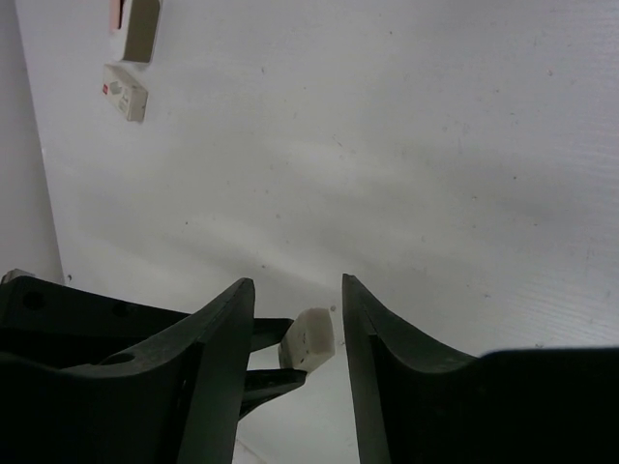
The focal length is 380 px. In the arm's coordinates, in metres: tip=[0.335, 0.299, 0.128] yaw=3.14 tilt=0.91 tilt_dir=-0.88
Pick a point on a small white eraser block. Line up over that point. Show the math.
Small white eraser block: pixel (308, 343)
Where the gripper would land: (410, 237)
Error right in the image ≈ 0.001 m
Error up in the image ≈ -0.028 m
Image right, in the arm's axes = (cos(yaw), sin(yaw)) = (cos(3.14), sin(3.14)) = (-1.000, 0.002)
Image up, in the arm's axes = (-sin(yaw), cos(yaw)) = (-0.002, -1.000)
Move = error right * image right + error up * image up = 0.001 * (-1.000, 0.002) + (-0.028) * (-0.002, -1.000) = (-0.001, 0.028) m
New position = tip + move = (0.335, 0.299) + (-0.001, 0.028) = (0.334, 0.327) m
Length of the move = sqrt((-0.001)^2 + 0.028^2) = 0.028 m
Lined up to begin with (within 0.02 m)? 0.028 >= 0.02, so no
